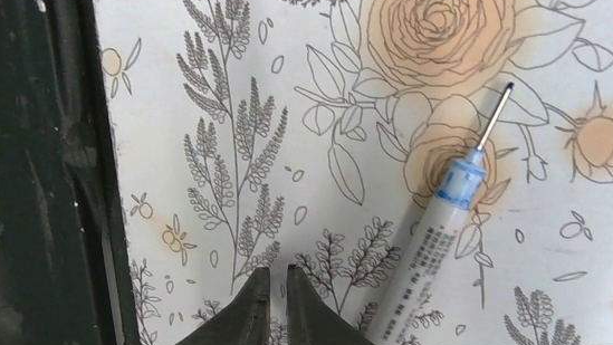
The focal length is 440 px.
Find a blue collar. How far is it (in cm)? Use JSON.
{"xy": [461, 183], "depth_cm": 12.4}
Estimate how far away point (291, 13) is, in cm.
12.7
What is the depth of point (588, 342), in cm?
13.3
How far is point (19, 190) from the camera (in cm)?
17.4
